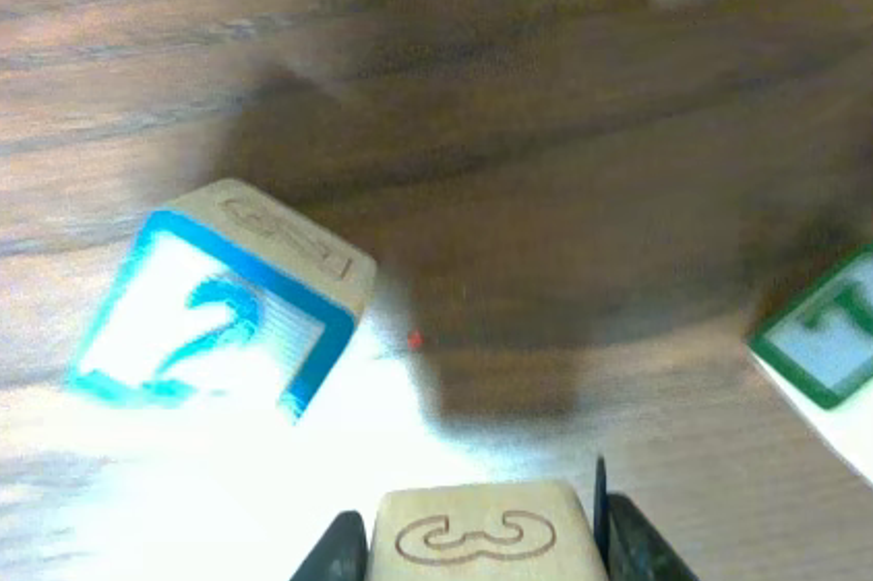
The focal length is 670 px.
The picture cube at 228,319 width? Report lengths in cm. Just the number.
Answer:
2.9
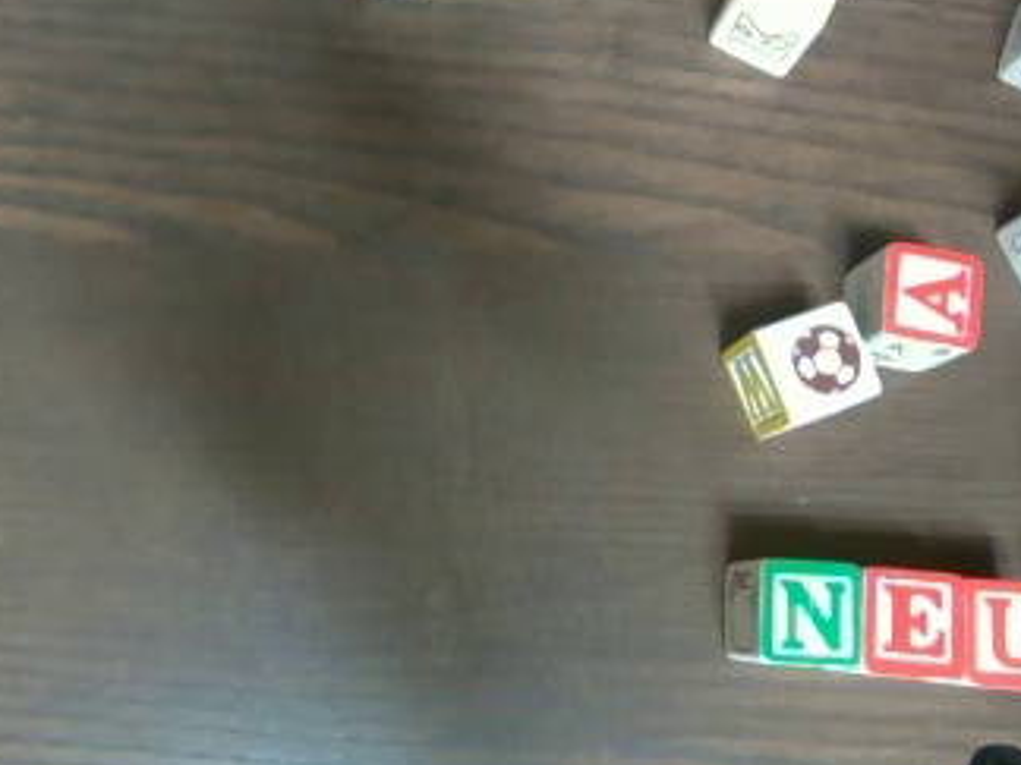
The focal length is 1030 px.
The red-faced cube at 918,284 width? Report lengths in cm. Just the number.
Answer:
3.7
